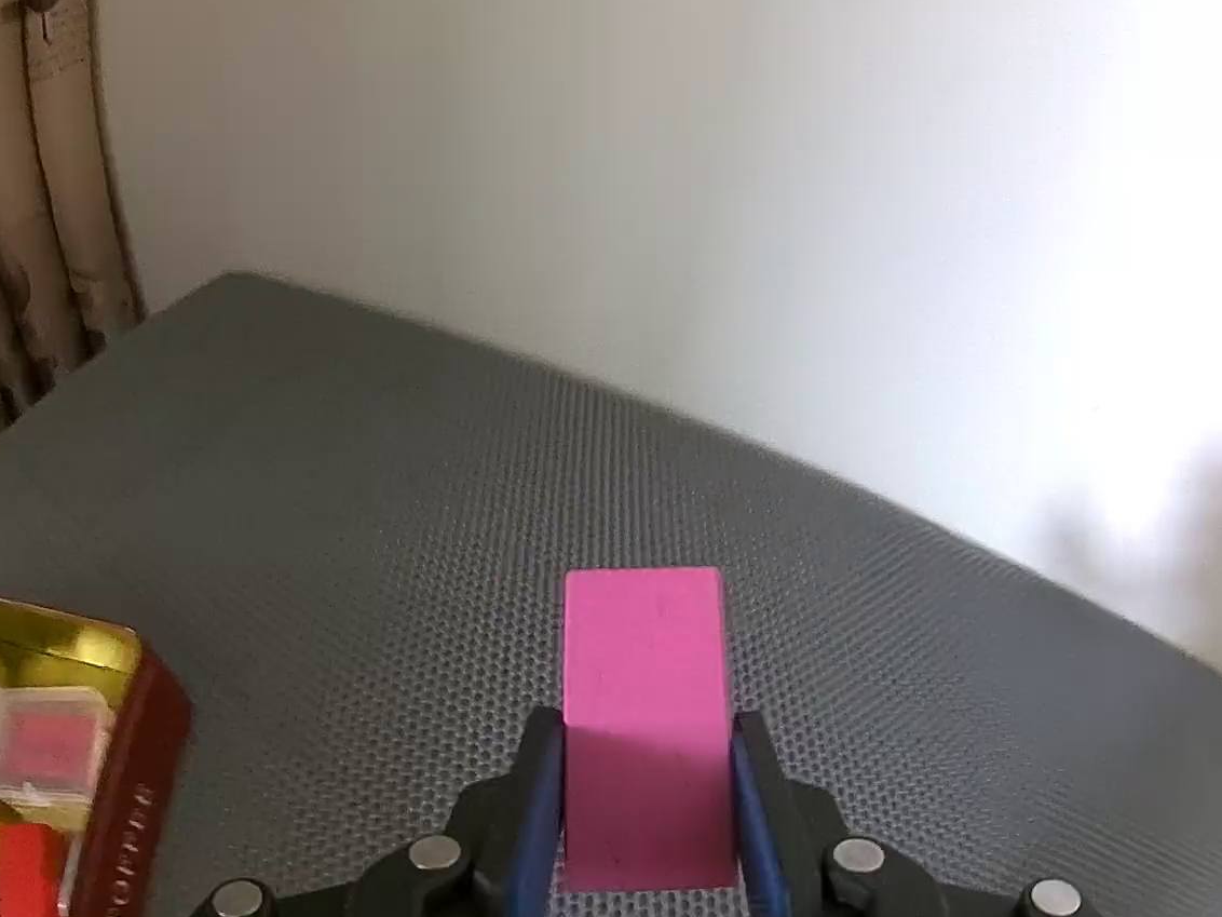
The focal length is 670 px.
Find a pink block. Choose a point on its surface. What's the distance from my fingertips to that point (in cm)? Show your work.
Where the fingertips would meet: pixel (652, 730), depth ≈ 12.9 cm
Pink block: pixel (645, 669), depth ≈ 12.0 cm
Ahead = object depth - fingertip depth = 12.0 - 12.9 = -0.9 cm
Right of the fingertips ≈ -0.2 cm
Down from the fingertips ≈ -1.4 cm
Distance = sqrt(ahead^2 + right^2 + down^2) = sqrt((-0.9)^2 + (-0.2)^2 + (-1.4)^2) = 1.7 cm
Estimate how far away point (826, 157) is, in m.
0.315
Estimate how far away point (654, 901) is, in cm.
21.4
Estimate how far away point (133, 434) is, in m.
0.319
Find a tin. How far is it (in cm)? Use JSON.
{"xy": [117, 843], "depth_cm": 16.3}
